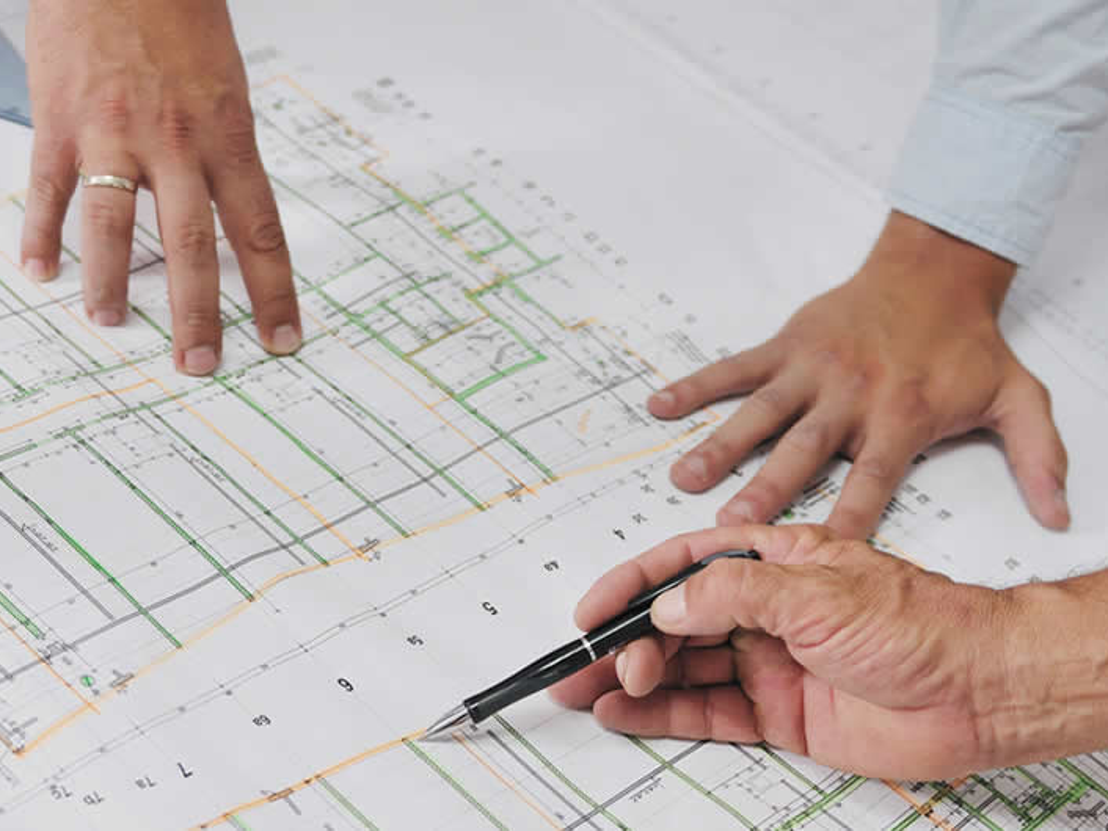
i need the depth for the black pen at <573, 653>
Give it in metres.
0.739 metres.
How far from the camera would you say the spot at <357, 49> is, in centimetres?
105.7 centimetres.
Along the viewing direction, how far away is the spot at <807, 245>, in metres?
0.992 metres.
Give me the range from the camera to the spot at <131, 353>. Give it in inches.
34.3 inches.
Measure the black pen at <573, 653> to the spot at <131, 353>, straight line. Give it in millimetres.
239 millimetres.
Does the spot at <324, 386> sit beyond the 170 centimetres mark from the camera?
No.
